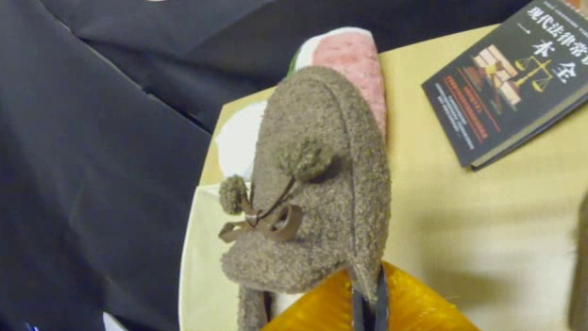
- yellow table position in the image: 502,230
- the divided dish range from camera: Not in frame.
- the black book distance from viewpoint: 28.0 centimeters.
